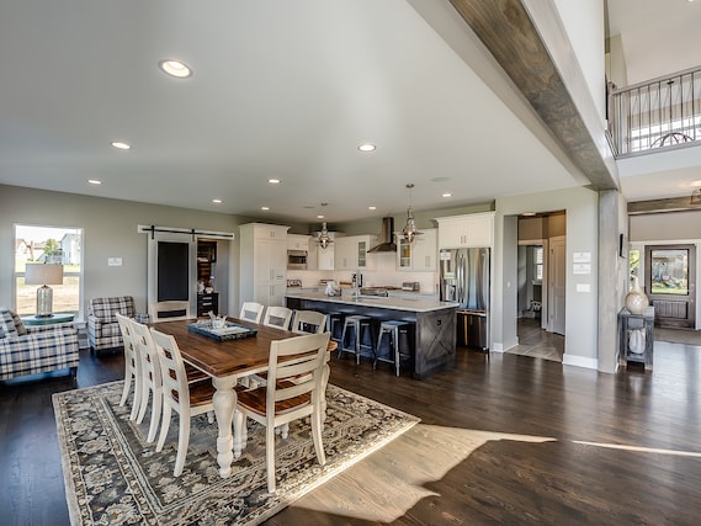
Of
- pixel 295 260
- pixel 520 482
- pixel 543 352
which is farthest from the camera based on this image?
pixel 295 260

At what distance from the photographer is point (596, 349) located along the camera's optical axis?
494 cm

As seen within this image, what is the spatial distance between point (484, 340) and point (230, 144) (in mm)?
5026

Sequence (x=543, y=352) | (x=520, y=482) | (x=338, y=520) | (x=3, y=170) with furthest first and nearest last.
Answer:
(x=543, y=352) > (x=3, y=170) > (x=520, y=482) > (x=338, y=520)

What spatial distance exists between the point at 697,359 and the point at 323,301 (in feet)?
19.4

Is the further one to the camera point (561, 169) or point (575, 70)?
point (561, 169)

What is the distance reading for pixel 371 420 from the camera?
3077 millimetres

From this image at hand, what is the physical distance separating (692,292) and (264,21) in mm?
10629

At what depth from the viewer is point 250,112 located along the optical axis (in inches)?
99.4

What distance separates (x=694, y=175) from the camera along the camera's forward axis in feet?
14.5

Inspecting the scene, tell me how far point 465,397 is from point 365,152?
111 inches

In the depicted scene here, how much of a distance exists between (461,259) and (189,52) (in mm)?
5331

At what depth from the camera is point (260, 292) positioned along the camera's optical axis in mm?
7270

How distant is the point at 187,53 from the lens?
179cm

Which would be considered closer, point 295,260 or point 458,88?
point 458,88

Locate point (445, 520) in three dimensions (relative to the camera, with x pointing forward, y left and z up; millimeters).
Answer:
(1918, -524, -1433)

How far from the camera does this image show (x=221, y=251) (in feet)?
25.8

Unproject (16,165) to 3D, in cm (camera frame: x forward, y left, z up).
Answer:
(386, 395, 115)

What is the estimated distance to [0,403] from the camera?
324 centimetres

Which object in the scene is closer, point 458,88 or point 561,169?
point 458,88

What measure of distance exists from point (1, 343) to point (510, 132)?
5519mm

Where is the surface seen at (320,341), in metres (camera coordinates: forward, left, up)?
(2.29, 0.20, -0.53)

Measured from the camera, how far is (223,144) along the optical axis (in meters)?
3.21
